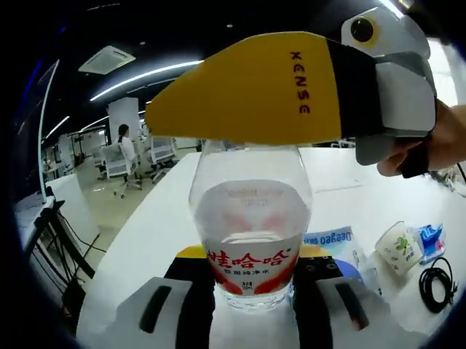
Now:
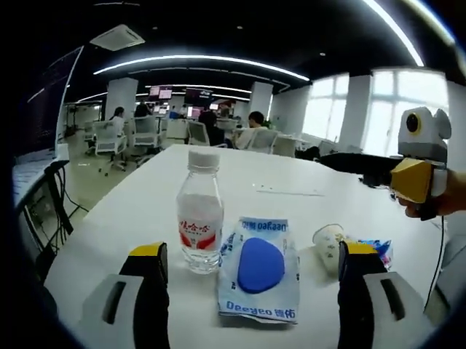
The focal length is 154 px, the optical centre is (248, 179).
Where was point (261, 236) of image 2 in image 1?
[326, 253]
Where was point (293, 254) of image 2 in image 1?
[367, 266]
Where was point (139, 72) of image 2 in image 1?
[137, 89]
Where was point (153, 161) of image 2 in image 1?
[169, 177]
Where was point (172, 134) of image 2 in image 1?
[183, 144]
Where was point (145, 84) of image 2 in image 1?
[145, 101]
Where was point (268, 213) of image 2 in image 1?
[321, 219]
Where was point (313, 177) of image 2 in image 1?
[346, 166]
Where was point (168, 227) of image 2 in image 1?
hidden
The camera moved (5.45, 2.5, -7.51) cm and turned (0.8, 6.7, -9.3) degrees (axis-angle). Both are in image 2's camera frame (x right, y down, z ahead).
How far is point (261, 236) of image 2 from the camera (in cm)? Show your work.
In image 1: (326, 253)
Lens distortion: too large to triangulate
Estimated depth ≈ 28.1 cm
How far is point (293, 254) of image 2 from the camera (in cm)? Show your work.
In image 1: (367, 266)
Lens distortion: too large to triangulate
Estimated depth ≈ 24.3 cm
